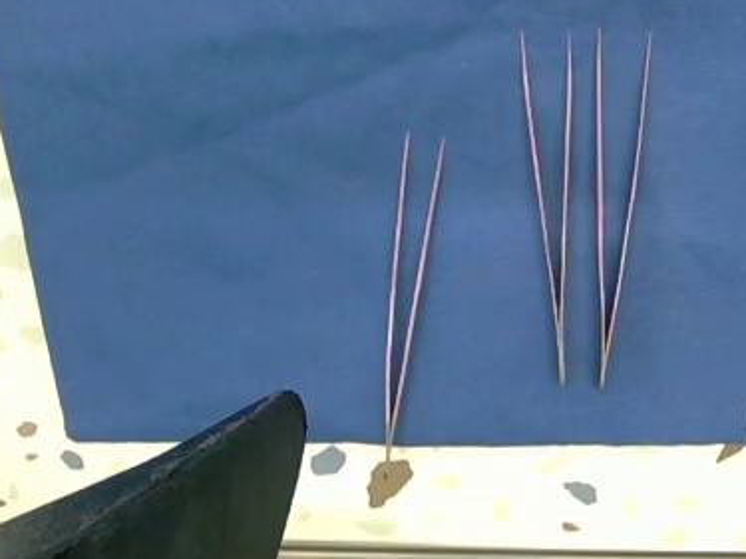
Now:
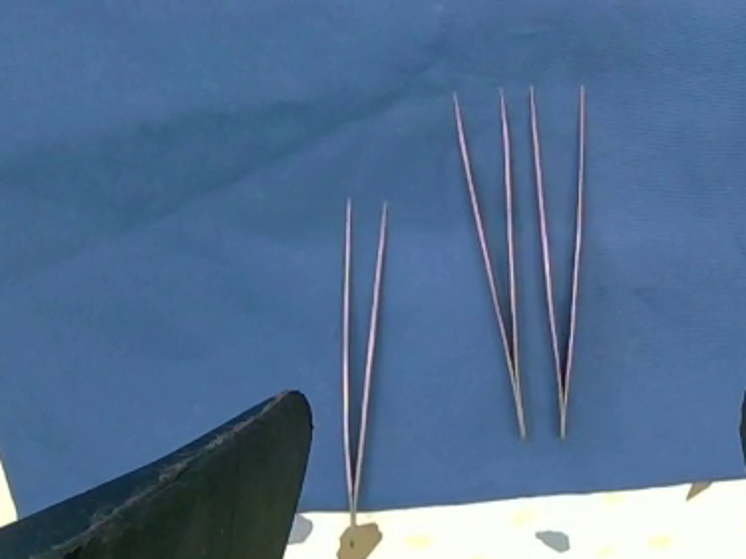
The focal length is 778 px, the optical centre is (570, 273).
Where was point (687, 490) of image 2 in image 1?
[718, 451]
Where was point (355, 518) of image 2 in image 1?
[389, 452]
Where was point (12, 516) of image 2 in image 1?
[58, 430]
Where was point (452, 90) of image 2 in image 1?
[520, 28]
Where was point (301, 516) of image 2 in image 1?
[336, 446]
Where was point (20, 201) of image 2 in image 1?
[86, 111]
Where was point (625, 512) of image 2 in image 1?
[656, 468]
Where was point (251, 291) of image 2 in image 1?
[305, 217]
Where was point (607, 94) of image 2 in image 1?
[675, 42]
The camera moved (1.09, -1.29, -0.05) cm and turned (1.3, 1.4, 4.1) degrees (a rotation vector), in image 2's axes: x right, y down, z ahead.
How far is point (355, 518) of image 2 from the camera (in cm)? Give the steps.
Match in image 1: (389, 452)
Lens distortion: small
Without the rotation = (389, 452) rotated by (-1.3, -1.4, -4.1) degrees = (382, 485)
Shift in y = 485 - 518 = -33 px
Pixels from centre = 485 - 273 = 212 px
Depth = (focal length · move down - pixels from centre · move ahead) / shift = (778 · (-1.29) - 212 · (-0.05)) / (-33) = (-1003.62 - (-10.6)) / (-33) = -993.02 / (-33) = 30.1 cm
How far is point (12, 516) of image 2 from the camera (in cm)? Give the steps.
Match in image 1: (58, 430)
Lens distortion: too large to triangulate
Depth ≈ 29.7 cm
